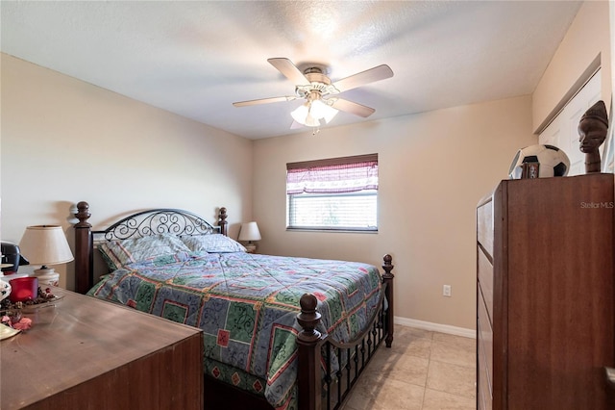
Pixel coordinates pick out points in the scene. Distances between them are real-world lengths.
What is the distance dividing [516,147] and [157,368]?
3.43 m

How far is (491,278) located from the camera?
0.90m

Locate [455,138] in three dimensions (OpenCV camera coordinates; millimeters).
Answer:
(1638, -737, 3111)

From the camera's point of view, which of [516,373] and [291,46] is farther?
[291,46]

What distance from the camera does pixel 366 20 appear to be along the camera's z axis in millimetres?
1711

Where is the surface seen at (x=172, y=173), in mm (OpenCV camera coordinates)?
(-1602, -371, 3346)

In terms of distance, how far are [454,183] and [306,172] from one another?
1.92 m

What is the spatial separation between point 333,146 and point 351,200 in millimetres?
770

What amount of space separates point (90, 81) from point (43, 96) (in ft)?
1.29

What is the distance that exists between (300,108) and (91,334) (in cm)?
190

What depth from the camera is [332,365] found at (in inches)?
66.6

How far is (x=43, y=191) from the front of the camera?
7.63ft

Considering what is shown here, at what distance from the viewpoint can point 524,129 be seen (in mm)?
2801

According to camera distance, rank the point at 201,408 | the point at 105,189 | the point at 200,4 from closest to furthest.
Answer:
1. the point at 201,408
2. the point at 200,4
3. the point at 105,189

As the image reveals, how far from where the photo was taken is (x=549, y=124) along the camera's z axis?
2432mm

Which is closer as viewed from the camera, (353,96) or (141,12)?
(141,12)

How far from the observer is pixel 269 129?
396 centimetres

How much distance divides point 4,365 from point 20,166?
2250mm

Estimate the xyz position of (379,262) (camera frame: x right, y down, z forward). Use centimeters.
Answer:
(89, 71, 352)

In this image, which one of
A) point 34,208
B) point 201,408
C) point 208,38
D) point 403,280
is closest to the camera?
point 201,408

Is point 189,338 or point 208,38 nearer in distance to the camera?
point 189,338

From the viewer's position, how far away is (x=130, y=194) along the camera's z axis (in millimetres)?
2938

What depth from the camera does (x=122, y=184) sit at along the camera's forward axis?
9.42 ft
